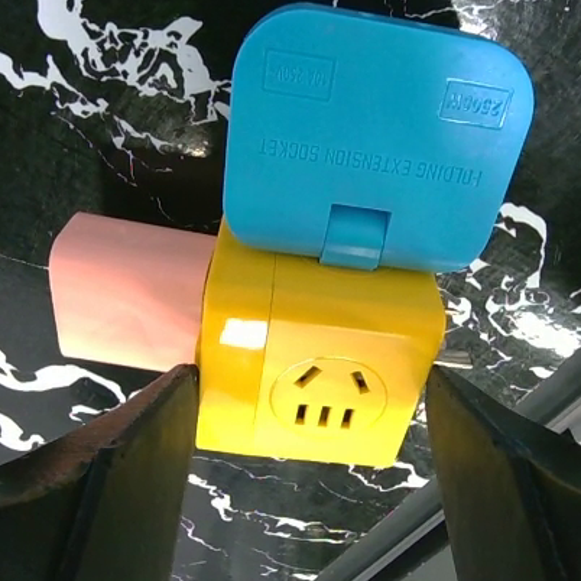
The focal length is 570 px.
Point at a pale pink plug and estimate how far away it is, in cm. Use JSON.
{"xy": [127, 279], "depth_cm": 15.1}
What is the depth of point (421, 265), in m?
0.141
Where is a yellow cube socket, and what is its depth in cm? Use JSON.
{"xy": [317, 351], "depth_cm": 13.8}
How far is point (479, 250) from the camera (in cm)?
13.9
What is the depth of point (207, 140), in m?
0.167
